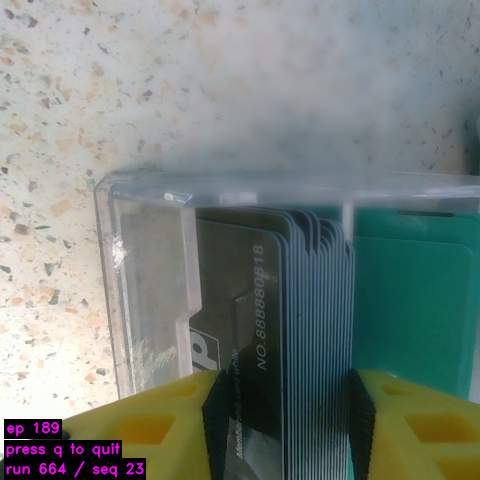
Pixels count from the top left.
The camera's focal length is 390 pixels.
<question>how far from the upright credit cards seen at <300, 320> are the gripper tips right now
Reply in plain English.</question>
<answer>The separation between the fingertips and the upright credit cards seen at <300, 320> measures 2.2cm.</answer>
